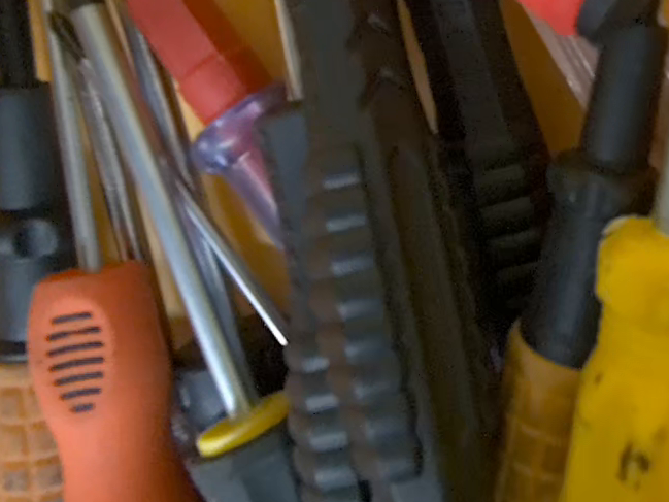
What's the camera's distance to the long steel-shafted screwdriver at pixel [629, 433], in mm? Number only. 70
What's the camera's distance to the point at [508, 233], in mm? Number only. 99
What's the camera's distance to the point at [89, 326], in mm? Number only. 136
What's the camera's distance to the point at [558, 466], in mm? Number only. 80
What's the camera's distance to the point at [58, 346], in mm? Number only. 137
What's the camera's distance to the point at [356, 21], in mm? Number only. 90
